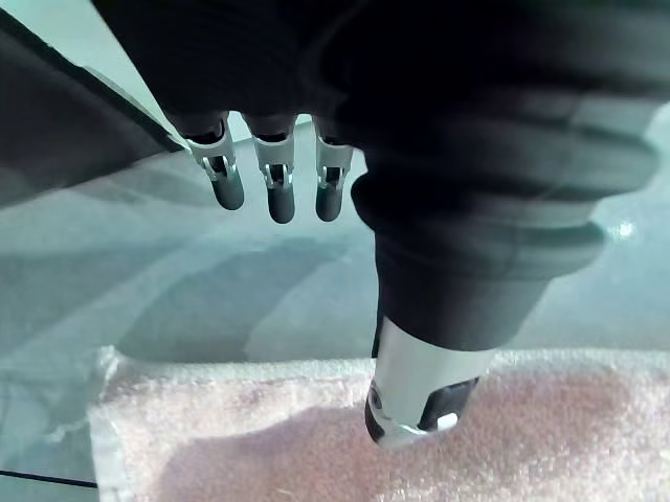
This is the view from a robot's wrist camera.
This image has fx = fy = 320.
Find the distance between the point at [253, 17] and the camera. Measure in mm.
Somewhere near 58 mm.
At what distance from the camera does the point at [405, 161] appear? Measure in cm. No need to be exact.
Close to 6 cm.
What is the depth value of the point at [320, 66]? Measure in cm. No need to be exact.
That's 6 cm.
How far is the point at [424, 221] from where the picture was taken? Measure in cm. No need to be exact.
About 6 cm from the camera.
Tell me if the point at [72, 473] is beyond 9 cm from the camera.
yes
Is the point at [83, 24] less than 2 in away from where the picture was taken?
no
